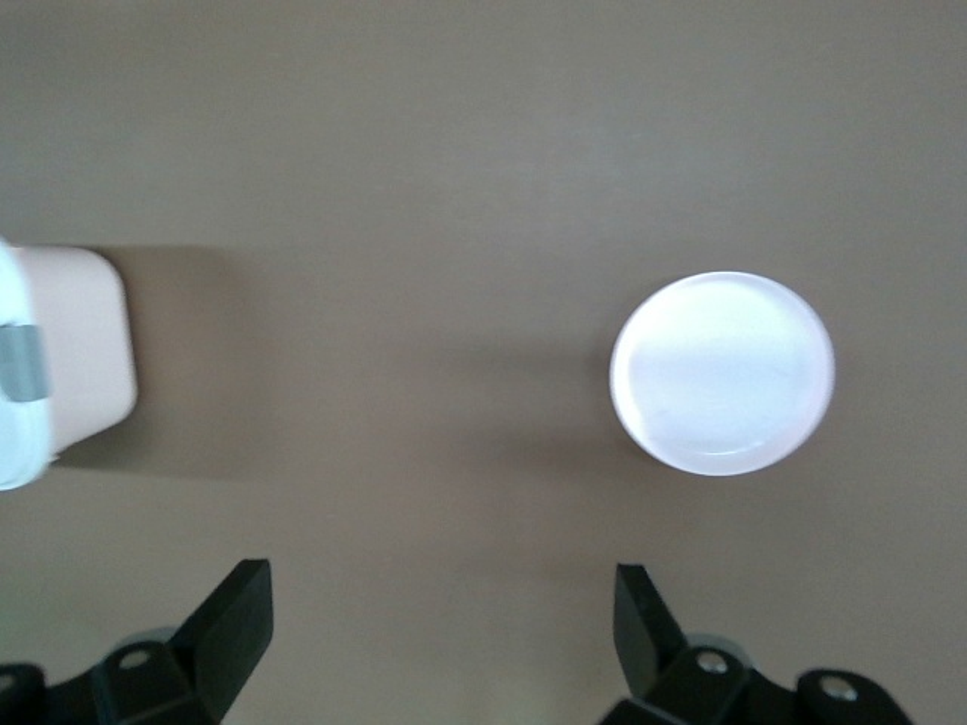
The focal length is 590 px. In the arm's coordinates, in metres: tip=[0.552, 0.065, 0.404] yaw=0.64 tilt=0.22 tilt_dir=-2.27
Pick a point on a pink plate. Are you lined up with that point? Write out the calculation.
Pink plate: at (722, 375)
Spot straight below the gripper: (563, 357)
Offset right in the picture ~ 0.143 m
Offset up in the picture ~ -0.014 m
Picture right, in the arm's axes = (cos(yaw), sin(yaw)) = (cos(0.64), sin(0.64)) = (0.802, 0.597)
Picture up, in the arm's axes = (-sin(yaw), cos(yaw)) = (-0.597, 0.802)
Move = offset right * picture right + offset up * picture up = 0.143 * (0.802, 0.597) + (-0.014) * (-0.597, 0.802) = (0.123, 0.074) m
Target = tip + move = (0.552, 0.065) + (0.123, 0.074) = (0.675, 0.139) m
Length of the move = sqrt(0.123**2 + 0.074**2) = 0.144 m
Lined up (within 0.02 m)? 0.144 >= 0.02, so no
